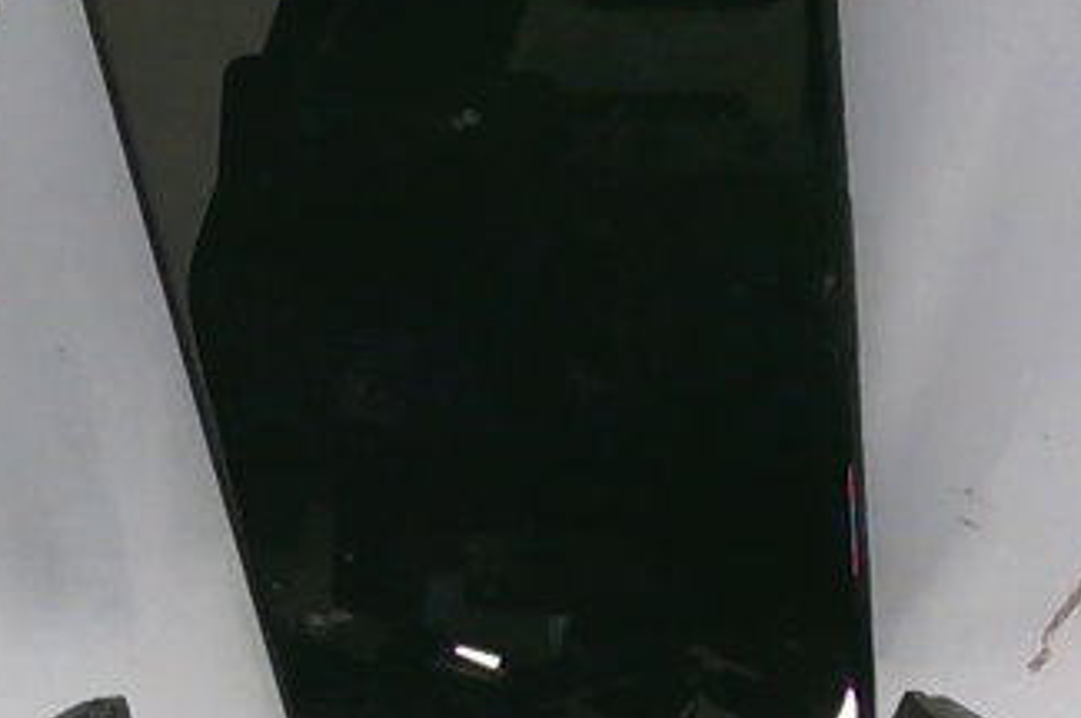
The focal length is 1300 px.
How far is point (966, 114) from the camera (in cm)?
13.7
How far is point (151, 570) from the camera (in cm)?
16.6
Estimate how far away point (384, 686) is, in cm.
16.4
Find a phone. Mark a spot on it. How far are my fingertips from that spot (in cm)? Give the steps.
Where the fingertips would meet: pixel (507, 703), depth ≈ 14.9 cm
Phone: pixel (463, 24), depth ≈ 13.0 cm
Ahead = object depth - fingertip depth = 13.0 - 14.9 = -1.9 cm
Right of the fingertips ≈ -0.4 cm
Down from the fingertips ≈ -7.1 cm
Straight-line distance = sqrt(ahead^2 + right^2 + down^2) = sqrt((-1.9)^2 + (-0.4)^2 + (-7.1)^2) = 7.4 cm
